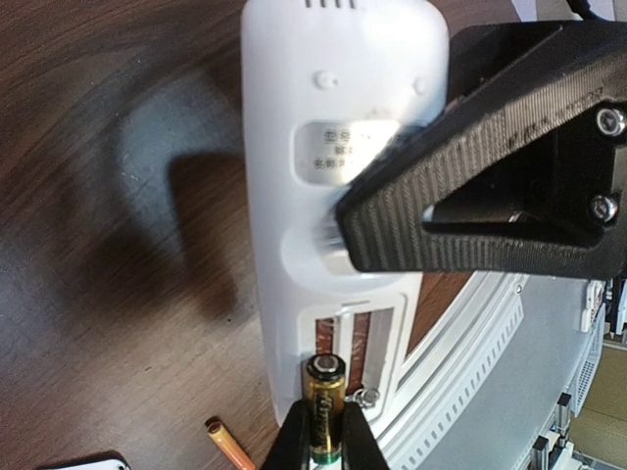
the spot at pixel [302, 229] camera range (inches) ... 2.6
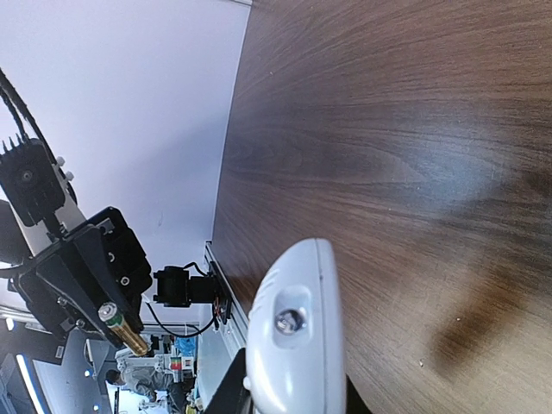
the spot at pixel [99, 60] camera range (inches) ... 24.2
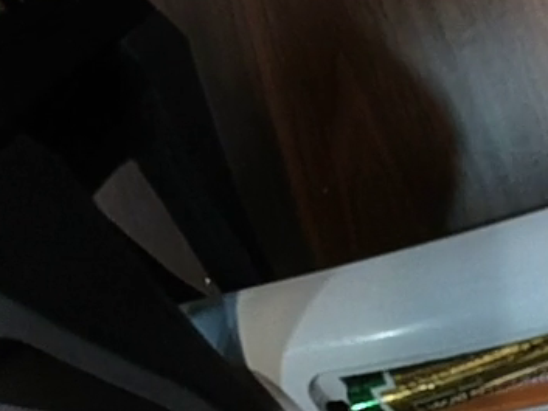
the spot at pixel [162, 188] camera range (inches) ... 3.9
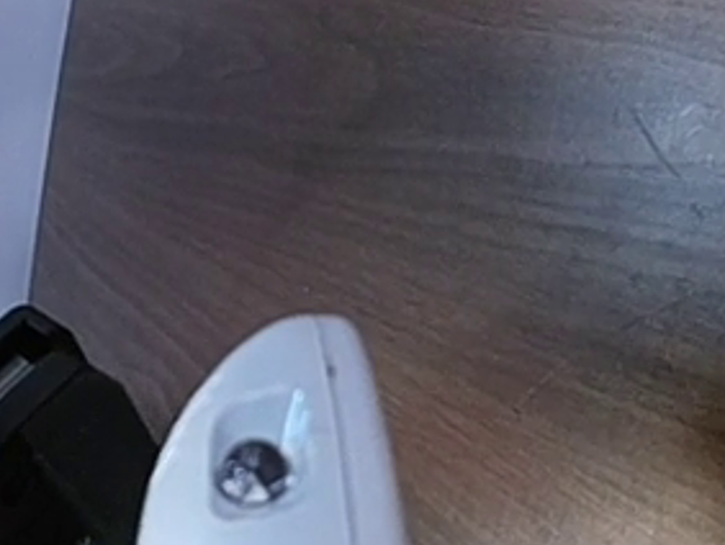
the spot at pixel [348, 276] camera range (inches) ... 12.6
